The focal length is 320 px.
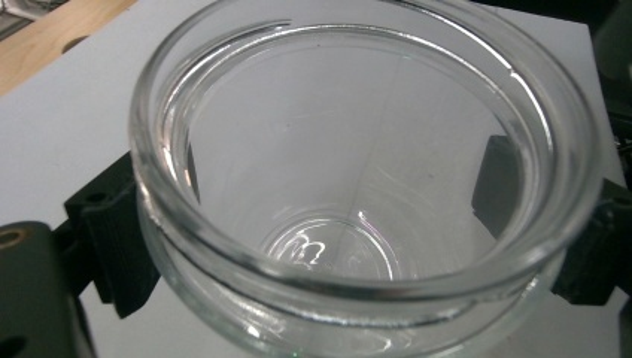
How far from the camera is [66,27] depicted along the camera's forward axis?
35.6 cm

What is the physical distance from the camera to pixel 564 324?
0.192 m

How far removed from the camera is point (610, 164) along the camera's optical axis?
0.266 m

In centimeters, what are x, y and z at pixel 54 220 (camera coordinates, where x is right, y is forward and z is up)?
(-16.8, 20.6, -2.6)

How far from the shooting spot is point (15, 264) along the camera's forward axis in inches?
2.43

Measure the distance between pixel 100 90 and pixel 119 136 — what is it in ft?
0.202

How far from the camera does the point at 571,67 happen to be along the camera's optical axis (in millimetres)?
341

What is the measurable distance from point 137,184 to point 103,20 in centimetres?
40.2

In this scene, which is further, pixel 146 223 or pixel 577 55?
pixel 577 55

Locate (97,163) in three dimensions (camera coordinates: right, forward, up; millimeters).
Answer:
(-159, 234, 12)

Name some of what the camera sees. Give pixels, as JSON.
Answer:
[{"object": "jar", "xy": [358, 185]}]

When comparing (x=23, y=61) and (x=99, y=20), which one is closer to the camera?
(x=23, y=61)

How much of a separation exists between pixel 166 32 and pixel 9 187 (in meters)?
0.199

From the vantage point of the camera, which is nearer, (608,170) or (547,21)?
(608,170)

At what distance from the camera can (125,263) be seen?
74 millimetres

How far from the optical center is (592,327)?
0.192 meters

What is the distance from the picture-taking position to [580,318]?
19.5 cm

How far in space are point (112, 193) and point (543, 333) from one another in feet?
0.754
